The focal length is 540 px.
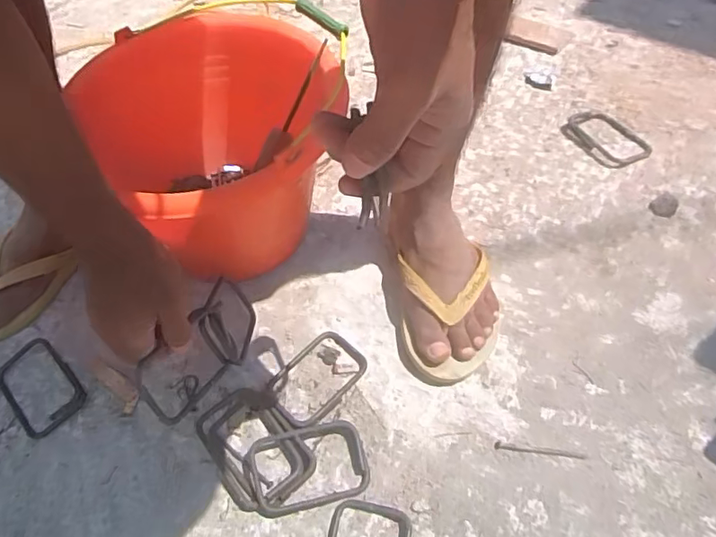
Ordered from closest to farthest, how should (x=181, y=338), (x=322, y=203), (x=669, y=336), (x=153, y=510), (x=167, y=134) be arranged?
1. (x=181, y=338)
2. (x=153, y=510)
3. (x=669, y=336)
4. (x=167, y=134)
5. (x=322, y=203)

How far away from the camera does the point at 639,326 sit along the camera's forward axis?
0.583 meters

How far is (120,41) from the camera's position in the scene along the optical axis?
22.24 inches

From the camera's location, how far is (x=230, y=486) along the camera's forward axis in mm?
487

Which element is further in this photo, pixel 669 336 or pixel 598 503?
pixel 669 336

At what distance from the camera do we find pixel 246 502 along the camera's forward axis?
1.573ft

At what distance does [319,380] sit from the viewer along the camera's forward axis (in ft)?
1.798

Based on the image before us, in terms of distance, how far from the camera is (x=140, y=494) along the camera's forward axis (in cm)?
48.2

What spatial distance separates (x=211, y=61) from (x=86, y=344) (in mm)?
351

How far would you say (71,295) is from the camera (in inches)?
23.59

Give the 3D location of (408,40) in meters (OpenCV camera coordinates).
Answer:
(0.021, -0.099, 0.236)

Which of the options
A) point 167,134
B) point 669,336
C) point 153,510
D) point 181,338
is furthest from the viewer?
point 167,134

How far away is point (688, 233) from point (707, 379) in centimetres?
18.3

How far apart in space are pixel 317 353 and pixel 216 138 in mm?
318

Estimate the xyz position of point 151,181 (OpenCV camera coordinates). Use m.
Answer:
(-0.249, -0.105, 0.628)

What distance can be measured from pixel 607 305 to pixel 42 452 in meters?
0.596

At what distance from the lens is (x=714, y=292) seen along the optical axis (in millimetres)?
607

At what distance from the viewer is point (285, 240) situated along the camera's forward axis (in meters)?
0.597

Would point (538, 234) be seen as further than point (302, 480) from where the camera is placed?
Yes

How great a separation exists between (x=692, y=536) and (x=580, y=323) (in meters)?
0.206

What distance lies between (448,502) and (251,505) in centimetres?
17.5

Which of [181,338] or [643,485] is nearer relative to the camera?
[181,338]

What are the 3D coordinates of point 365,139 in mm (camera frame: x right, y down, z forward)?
(3, -64, 267)
